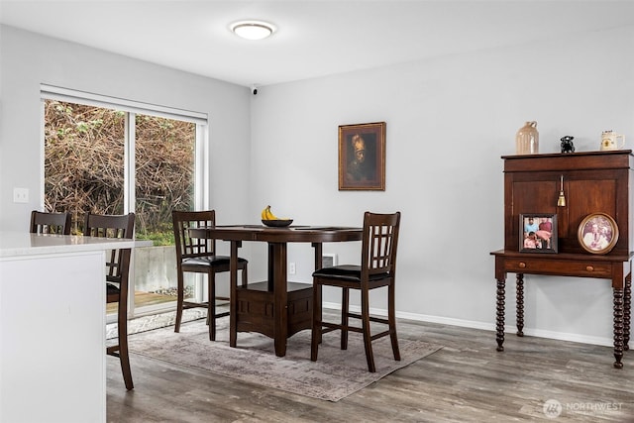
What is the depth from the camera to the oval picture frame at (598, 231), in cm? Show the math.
Opposite edges: (577, 233), (619, 233)
True size across the line of sight ≈ 27.0 cm
Size in pixels = 619 - 577 = 42 px
Focal length ≈ 560 px
Distance from the camera = focal length · true size / size in pixels = 560 · 27.0 / 42 = 360.0 cm
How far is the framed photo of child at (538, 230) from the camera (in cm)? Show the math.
Opposite edges: (538, 213), (538, 252)
True size across the line of sight ≈ 26.1 cm
Size in pixels = 252 - 213 = 39 px
Distance from the camera = focal length · true size / size in pixels = 560 · 26.1 / 39 = 374.8 cm
